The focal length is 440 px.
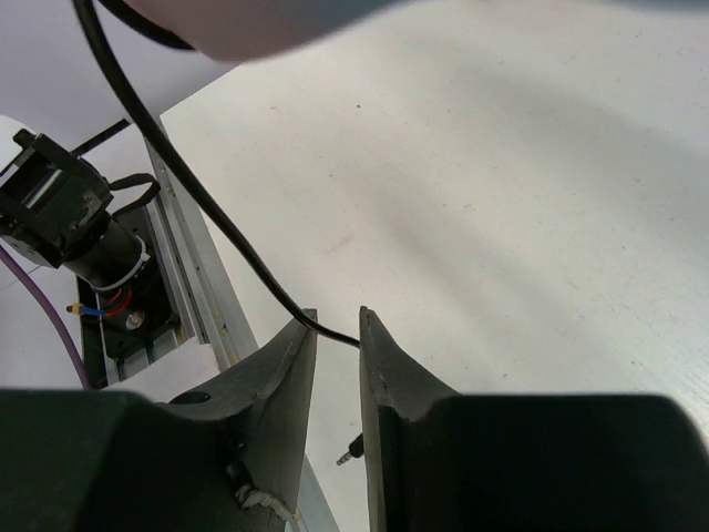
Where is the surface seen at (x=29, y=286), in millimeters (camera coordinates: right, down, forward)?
(-269, 11, 355)

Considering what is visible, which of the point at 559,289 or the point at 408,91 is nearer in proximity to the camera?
the point at 559,289

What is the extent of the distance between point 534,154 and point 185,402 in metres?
0.36

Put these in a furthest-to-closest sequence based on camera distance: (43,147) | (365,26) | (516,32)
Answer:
1. (365,26)
2. (516,32)
3. (43,147)

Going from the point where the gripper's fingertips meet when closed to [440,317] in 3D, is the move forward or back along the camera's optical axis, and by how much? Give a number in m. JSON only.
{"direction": "forward", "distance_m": 0.156}

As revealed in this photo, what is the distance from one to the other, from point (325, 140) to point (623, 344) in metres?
0.34

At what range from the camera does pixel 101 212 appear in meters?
0.38

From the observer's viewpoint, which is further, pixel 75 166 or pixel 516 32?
pixel 516 32

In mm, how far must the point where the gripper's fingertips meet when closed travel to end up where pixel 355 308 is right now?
184

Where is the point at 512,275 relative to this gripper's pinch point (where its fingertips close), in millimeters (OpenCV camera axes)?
(117, -15, 156)

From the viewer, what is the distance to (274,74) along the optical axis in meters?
0.58

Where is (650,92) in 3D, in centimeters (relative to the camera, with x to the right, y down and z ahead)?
(24.6, -14.9, 35.6)

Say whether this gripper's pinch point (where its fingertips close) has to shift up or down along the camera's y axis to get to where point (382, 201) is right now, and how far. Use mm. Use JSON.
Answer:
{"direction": "up", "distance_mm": 80}

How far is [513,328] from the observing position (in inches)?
11.19

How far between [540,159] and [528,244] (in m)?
0.09

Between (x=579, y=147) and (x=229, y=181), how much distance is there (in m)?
0.34

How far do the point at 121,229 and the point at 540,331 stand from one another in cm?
37.1

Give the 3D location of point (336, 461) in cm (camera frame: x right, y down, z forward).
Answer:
(-1.2, 11.9, 27.3)

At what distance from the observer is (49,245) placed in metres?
0.34

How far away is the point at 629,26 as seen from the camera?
40.7 cm

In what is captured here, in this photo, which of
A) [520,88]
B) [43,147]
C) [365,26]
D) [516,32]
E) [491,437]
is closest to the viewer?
[491,437]

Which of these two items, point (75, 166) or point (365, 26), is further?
point (365, 26)

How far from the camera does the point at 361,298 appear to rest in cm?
33.6

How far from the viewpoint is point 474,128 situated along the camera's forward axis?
1.311 ft

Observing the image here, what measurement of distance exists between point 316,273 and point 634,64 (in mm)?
335

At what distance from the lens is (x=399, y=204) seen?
1.238 ft

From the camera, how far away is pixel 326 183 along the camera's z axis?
423 mm
